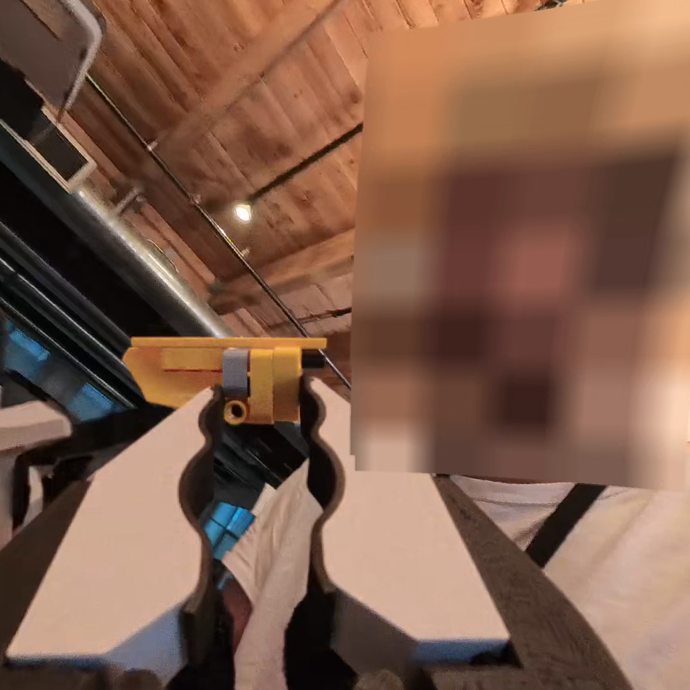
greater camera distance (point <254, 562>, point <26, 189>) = point <26, 189>
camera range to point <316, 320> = 452 cm
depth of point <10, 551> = 6 cm
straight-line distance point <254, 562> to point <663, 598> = 32 cm
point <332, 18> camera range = 271 cm
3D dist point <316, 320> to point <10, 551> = 447 cm
